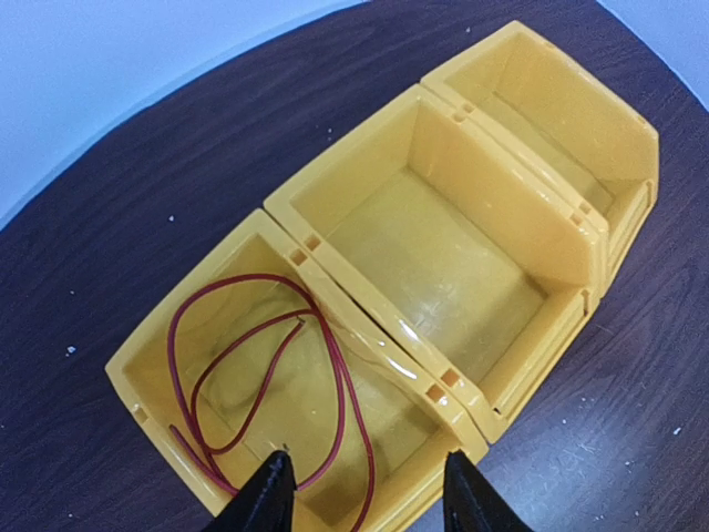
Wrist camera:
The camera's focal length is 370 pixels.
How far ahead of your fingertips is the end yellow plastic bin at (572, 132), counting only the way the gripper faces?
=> 22.5cm
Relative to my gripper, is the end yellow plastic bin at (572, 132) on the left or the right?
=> right
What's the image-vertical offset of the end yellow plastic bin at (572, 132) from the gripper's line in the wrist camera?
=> 8.9cm up
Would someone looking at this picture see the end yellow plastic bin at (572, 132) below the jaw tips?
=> no
